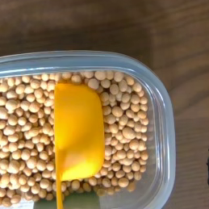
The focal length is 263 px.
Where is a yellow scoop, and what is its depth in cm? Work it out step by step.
Pixel: (79, 130)
Endpoints: (54, 148), (104, 148)
Size in pixels = 104 − 54 = 50 px
Physical size ≈ 3.3 cm
Distance from the camera = focal length × physical size ÷ size in pixels = 263 × 3.3 ÷ 50 = 17.4 cm
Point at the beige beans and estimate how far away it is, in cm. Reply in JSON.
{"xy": [8, 135], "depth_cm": 18.0}
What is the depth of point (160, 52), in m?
0.228
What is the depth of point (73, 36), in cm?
22.8
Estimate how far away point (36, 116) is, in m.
0.181
